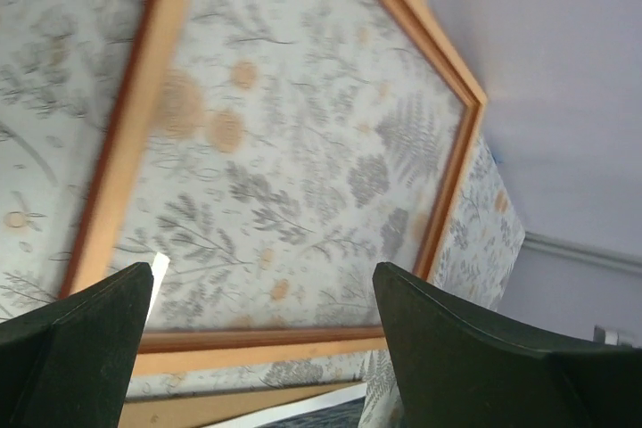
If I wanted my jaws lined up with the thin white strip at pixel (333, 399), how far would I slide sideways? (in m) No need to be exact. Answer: I'd say 0.07m right.
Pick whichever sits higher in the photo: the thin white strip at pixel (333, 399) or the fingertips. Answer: In the photo, the fingertips appear higher than the thin white strip at pixel (333, 399).
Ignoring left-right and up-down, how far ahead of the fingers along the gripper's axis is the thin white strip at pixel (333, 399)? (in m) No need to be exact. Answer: 0.03m or so.
